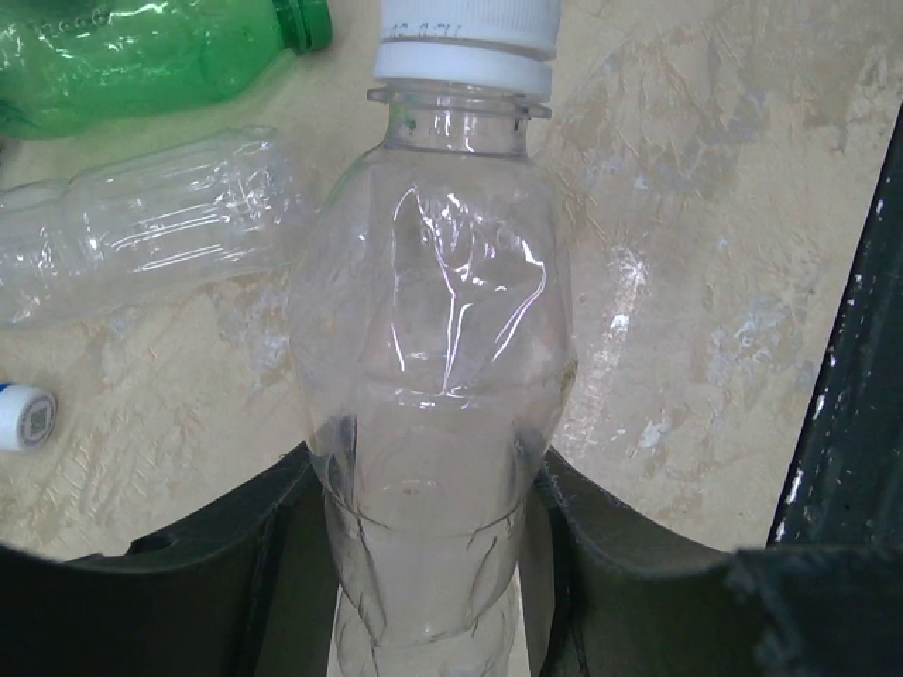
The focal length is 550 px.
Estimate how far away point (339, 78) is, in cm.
29.4
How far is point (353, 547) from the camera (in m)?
0.096
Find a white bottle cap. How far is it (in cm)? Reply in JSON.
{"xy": [487, 43], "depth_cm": 8.2}
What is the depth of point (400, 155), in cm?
8.9
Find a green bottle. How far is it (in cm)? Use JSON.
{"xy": [86, 62], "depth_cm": 23.8}
